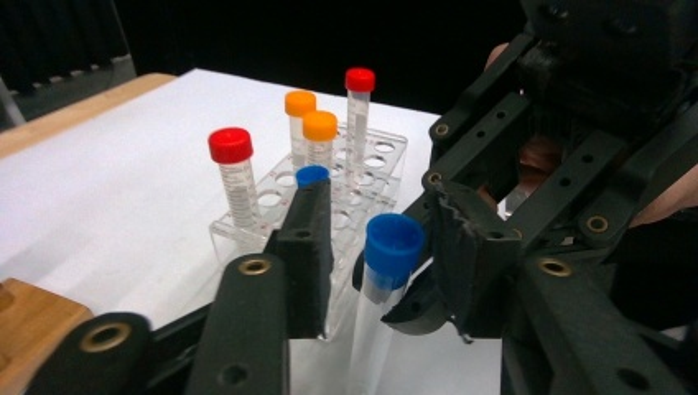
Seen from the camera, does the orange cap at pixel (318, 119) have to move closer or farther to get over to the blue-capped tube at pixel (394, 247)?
closer
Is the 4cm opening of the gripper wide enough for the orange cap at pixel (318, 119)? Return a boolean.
true
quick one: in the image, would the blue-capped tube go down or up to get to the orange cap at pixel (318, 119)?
up
